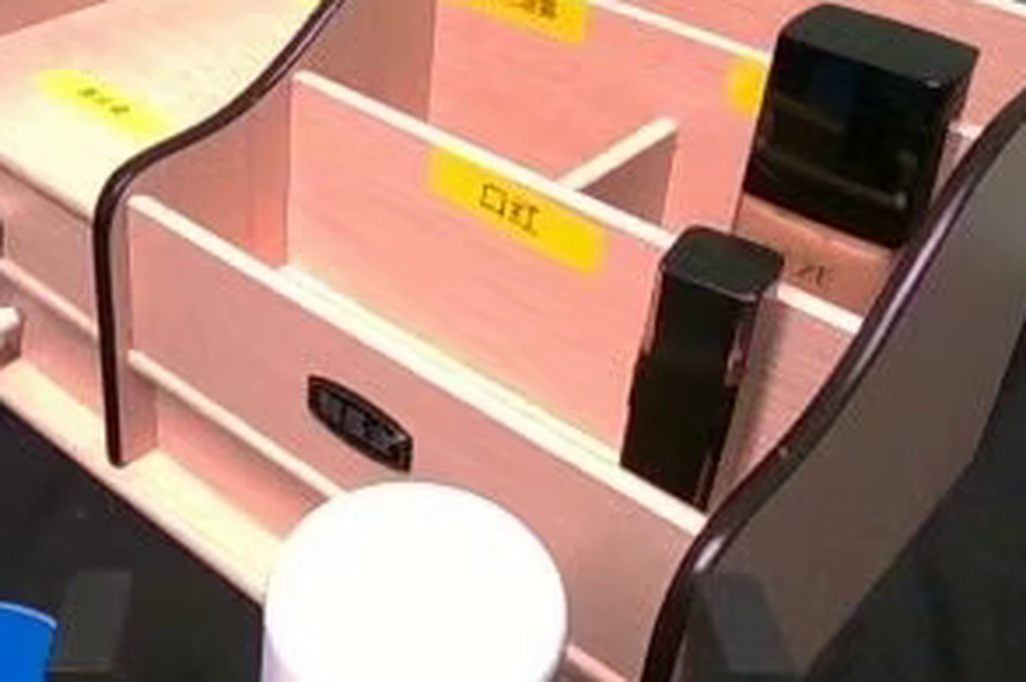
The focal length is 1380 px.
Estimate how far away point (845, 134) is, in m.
0.291
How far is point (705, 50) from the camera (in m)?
0.342
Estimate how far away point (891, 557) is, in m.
0.356
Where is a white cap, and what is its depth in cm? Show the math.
Location: (414, 603)
Opposite edges: (265, 658), (559, 671)
Span in pixels = √((559 - 265)² + (671 - 658)²) = 294 px
Physical span ≈ 3.3 cm
Distance = focal length · physical span / span in pixels = 1380 · 3.3 / 294 = 15.5 cm
